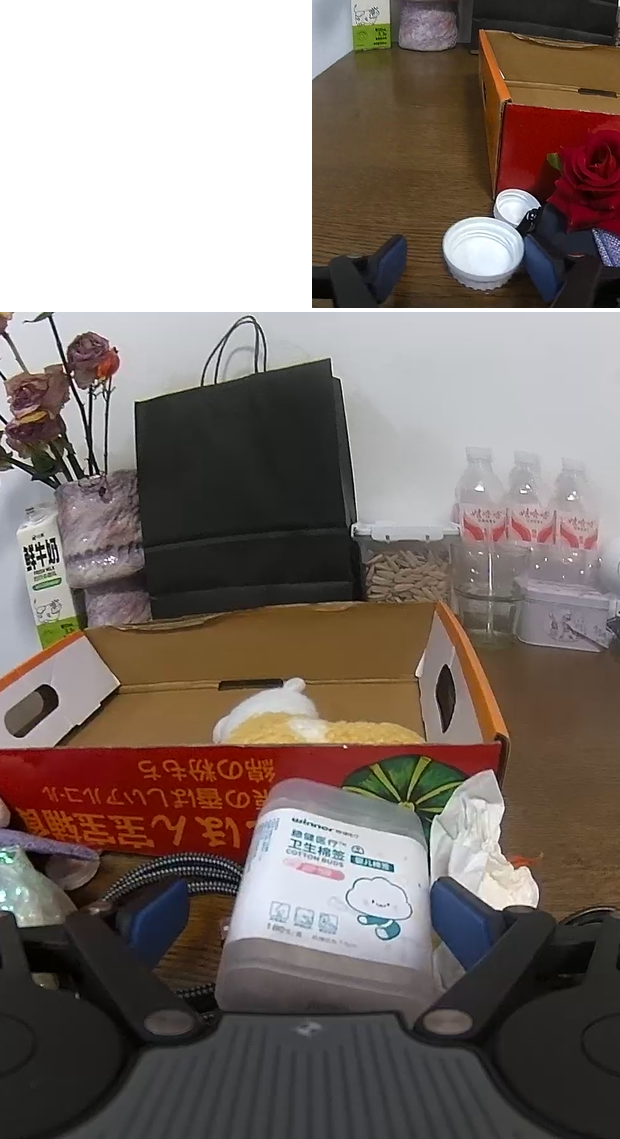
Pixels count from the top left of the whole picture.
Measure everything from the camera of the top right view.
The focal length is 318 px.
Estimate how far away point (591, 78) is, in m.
0.39
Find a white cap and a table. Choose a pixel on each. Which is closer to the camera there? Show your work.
White cap: pixel (483, 253), depth ~ 15.2 cm
Table: pixel (341, 154), depth ~ 25.4 cm
Depths: 15.2 < 25.4
Answer: white cap
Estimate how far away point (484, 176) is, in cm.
23.7
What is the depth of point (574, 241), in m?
0.14
